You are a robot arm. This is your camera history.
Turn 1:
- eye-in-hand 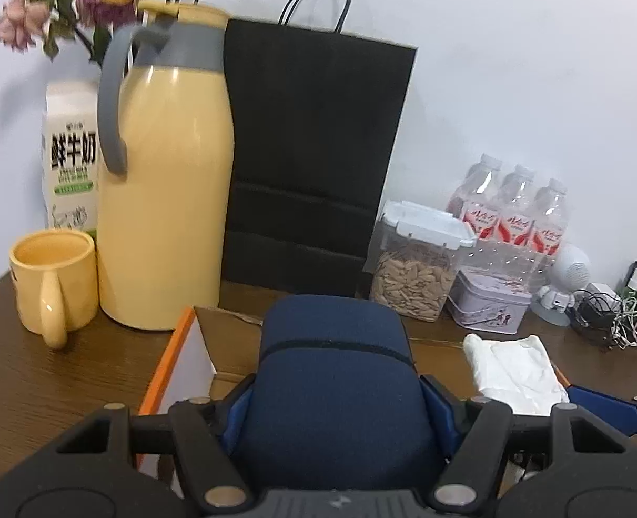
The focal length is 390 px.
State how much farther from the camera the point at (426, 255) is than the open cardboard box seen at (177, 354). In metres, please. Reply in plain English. Around 0.22 m deeper.
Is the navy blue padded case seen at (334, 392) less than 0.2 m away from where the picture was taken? yes
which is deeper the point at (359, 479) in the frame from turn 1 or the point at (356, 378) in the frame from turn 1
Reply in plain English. The point at (356, 378) in the frame from turn 1 is further.
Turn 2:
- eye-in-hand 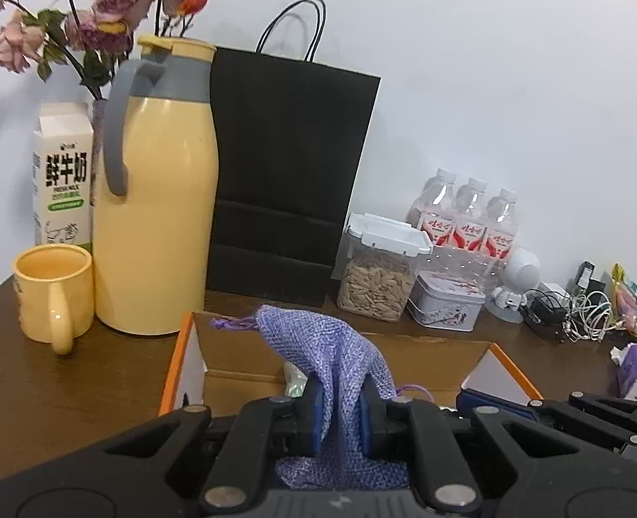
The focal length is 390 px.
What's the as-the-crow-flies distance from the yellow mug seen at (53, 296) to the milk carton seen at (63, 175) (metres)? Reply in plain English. It comes to 0.18 m.
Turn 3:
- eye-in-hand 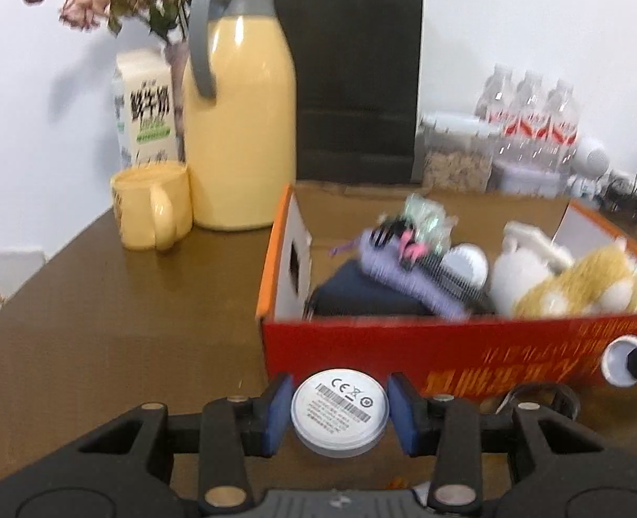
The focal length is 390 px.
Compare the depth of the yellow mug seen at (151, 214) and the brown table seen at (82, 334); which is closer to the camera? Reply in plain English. The brown table is closer.
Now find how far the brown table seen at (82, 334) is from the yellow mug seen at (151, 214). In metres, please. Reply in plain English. Looks like 0.14 m.
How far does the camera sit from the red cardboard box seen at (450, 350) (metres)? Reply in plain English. Roughly 0.19 m.
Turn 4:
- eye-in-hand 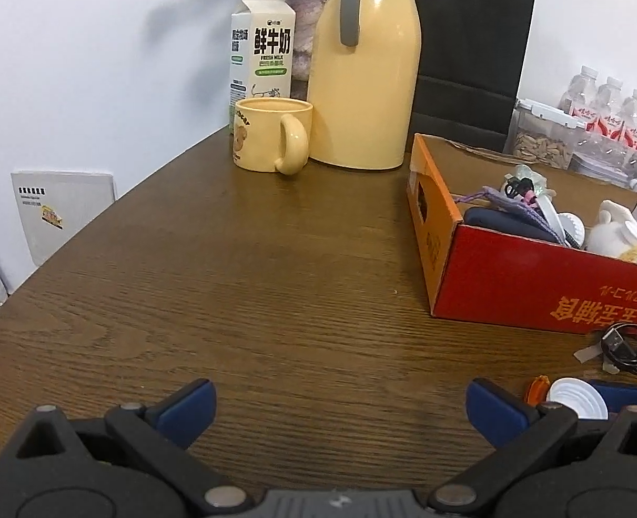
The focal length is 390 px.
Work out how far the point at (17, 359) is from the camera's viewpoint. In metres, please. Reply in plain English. About 0.19 m from the camera.
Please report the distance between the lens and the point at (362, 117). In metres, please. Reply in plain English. 0.45 m from the camera.
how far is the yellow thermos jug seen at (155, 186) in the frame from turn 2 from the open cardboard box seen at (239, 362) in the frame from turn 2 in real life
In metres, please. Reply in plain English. That's roughly 0.19 m.
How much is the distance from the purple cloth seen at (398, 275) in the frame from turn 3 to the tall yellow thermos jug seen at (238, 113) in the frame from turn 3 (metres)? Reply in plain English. Best guess: 0.28 m.
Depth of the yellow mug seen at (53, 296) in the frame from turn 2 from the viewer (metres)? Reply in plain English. Close to 0.31 m.
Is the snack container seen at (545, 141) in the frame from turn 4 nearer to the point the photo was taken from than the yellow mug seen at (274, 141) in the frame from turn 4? no
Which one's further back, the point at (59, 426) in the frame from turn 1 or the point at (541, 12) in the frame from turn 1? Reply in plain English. The point at (541, 12) in the frame from turn 1, it's more distant.
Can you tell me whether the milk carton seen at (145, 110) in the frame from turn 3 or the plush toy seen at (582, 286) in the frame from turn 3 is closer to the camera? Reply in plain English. The plush toy is in front.
